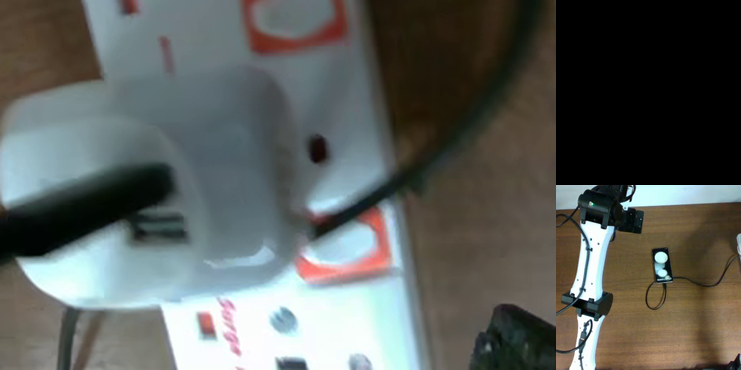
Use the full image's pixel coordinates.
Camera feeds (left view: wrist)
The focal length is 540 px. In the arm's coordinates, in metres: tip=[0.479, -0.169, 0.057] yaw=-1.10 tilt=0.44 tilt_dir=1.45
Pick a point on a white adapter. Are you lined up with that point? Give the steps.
White adapter: pixel (229, 190)
Where the gripper would land: (248, 303)
Error right in the picture ~ -0.003 m
Error up in the picture ~ 0.024 m
Picture right, in the arm's axes = (cos(yaw), sin(yaw)) = (cos(-1.10), sin(-1.10)) = (0.454, -0.891)
Picture up, in the arm's axes = (-sin(yaw), cos(yaw)) = (0.891, 0.454)
Move = error right * picture right + error up * picture up = -0.003 * (0.454, -0.891) + 0.024 * (0.891, 0.454) = (0.020, 0.014) m
Target = tip + move = (0.479, -0.169) + (0.020, 0.014) = (0.499, -0.155) m
Distance to move = sqrt(0.020**2 + 0.014**2) = 0.024 m
Lined up (within 0.02 m)? 0.024 >= 0.02, so no
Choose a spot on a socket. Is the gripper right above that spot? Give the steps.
Socket: pixel (270, 17)
Where the gripper would land: (248, 303)
Error right in the picture ~ -0.005 m (measured in the arm's xy plane; from this camera angle, the point appears right of the landing spot)
Error up in the picture ~ 0.054 m
Picture right, in the arm's axes = (cos(yaw), sin(yaw)) = (cos(-1.10), sin(-1.10)) = (0.454, -0.891)
Picture up, in the arm's axes = (-sin(yaw), cos(yaw)) = (0.891, 0.454)
Move = error right * picture right + error up * picture up = -0.005 * (0.454, -0.891) + 0.054 * (0.891, 0.454) = (0.046, 0.029) m
Target = tip + move = (0.479, -0.169) + (0.046, 0.029) = (0.525, -0.140) m
Distance to move = sqrt(0.046**2 + 0.029**2) = 0.054 m
Lined up (within 0.02 m)? 0.054 >= 0.02, so no
